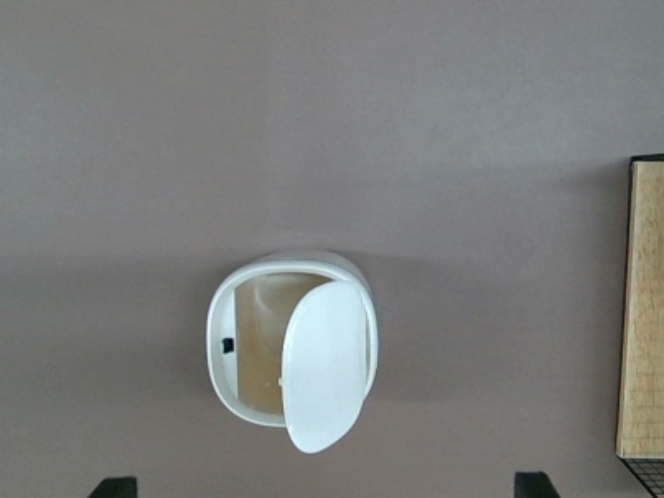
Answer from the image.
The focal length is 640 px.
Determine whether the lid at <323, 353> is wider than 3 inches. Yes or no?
No.
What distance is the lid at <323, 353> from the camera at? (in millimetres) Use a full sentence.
The lid at <323, 353> has a depth from the camera of 491 millimetres.
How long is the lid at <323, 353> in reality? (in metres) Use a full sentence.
End to end, the lid at <323, 353> spans about 0.118 metres.
